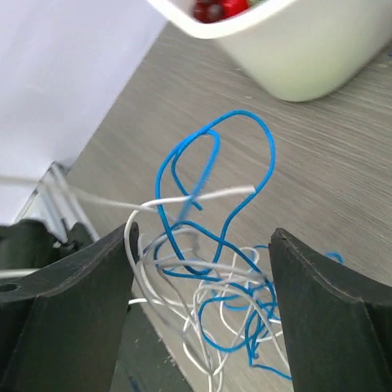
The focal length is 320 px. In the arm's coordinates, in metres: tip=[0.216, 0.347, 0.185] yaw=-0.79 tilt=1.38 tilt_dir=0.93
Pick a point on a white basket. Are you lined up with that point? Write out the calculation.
White basket: pixel (305, 57)
Spot straight below the gripper: (323, 288)
Gap right in the picture: about 0.038 m (measured parallel to the ground, though from here the point appears left of the landing spot)
Gap up in the picture: about 0.175 m
Picture right, in the arm's axes = (cos(yaw), sin(yaw)) = (cos(-0.79), sin(-0.79)) = (0.704, -0.710)
Picture up, in the arm's axes = (-sin(yaw), cos(yaw)) = (0.710, 0.704)
Move = gap right * picture right + gap up * picture up = 0.038 * (0.704, -0.710) + 0.175 * (0.710, 0.704) = (0.151, 0.096) m
Goal = tip + move = (0.216, 0.347) + (0.151, 0.096) = (0.367, 0.443) m
Distance to move = sqrt(0.151^2 + 0.096^2) = 0.179 m
Lined up (within 0.02 m)? 0.179 >= 0.02, so no
